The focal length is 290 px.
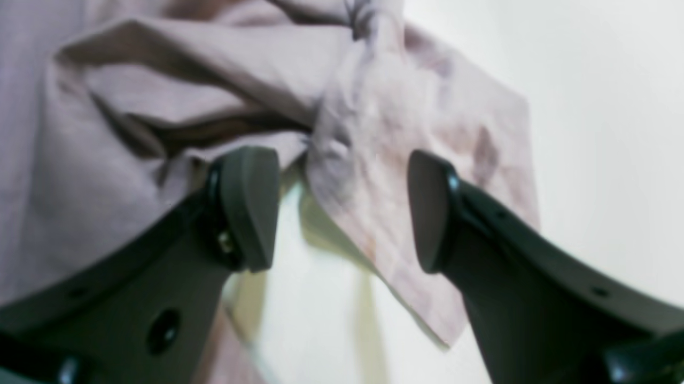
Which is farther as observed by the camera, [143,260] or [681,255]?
[681,255]

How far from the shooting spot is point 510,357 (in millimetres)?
66

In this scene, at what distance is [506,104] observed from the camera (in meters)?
0.18

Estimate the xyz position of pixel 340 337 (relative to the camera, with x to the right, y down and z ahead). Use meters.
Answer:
(-0.001, 0.075, 0.152)

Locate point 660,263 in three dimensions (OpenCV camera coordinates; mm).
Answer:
(213, 48, 192)

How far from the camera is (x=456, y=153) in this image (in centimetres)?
17.2

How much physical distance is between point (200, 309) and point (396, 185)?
0.11m

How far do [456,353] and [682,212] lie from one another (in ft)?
0.64

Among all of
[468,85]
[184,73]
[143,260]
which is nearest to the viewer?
[143,260]

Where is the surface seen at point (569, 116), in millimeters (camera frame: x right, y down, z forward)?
(150, -50, 192)

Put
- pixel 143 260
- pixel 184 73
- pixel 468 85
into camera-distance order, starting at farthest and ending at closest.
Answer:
pixel 468 85 > pixel 184 73 > pixel 143 260

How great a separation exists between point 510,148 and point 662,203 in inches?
4.87

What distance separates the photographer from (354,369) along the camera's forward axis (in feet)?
0.49

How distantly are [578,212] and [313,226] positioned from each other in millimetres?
168

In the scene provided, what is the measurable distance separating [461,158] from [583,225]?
93 millimetres

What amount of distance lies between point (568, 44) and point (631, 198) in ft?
0.37

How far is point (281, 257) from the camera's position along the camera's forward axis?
0.508 feet

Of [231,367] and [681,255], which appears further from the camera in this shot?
[681,255]

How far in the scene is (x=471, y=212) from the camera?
7.8 cm

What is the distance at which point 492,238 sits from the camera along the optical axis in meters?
0.07

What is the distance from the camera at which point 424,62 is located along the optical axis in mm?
178

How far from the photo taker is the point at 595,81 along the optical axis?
0.20m
